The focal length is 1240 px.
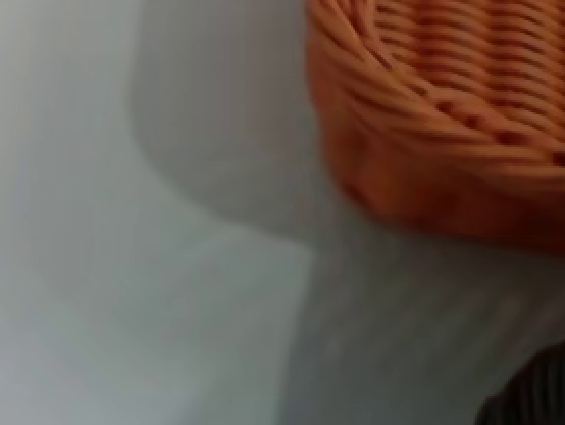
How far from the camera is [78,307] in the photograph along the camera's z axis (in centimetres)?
31.1

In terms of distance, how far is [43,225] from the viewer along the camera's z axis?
0.320 metres

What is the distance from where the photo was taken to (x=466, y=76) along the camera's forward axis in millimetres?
362

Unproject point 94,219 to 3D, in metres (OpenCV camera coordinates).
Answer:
(-0.048, 0.002, 0.324)

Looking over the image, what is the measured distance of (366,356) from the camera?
32.4 cm

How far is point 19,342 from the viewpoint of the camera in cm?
30.3

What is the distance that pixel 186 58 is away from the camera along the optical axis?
358 mm

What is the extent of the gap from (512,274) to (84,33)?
0.450ft

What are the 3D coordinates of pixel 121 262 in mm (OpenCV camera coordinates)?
(-40, 13, 320)

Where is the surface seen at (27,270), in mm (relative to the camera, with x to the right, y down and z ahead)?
(-62, 14, 312)

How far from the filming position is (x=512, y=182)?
25.5cm

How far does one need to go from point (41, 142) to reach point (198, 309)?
0.060m

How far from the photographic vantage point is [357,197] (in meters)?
0.328

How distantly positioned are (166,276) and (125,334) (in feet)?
0.063

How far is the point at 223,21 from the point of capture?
368 millimetres

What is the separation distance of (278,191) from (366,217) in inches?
1.00

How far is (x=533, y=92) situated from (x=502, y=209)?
0.310 feet

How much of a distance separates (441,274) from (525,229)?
4.8 centimetres
